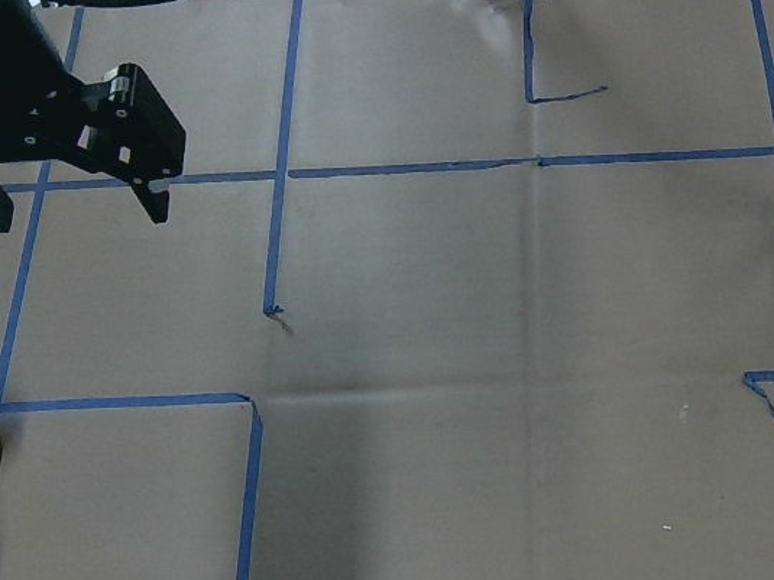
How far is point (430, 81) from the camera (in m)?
1.04
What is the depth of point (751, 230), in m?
0.94
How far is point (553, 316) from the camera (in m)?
0.91
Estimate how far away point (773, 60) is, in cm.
102.0
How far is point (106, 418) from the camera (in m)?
0.90
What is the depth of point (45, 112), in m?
0.49
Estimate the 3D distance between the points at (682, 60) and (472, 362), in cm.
40.1
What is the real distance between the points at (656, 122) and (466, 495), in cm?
42.3
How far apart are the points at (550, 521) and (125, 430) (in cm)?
38.4
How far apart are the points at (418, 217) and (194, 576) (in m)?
0.39
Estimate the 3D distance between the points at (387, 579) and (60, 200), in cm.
51.6
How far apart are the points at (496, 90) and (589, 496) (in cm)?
44.6
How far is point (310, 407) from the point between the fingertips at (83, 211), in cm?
33.1
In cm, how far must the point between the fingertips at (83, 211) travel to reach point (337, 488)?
34.2
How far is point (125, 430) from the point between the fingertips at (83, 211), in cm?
34.3
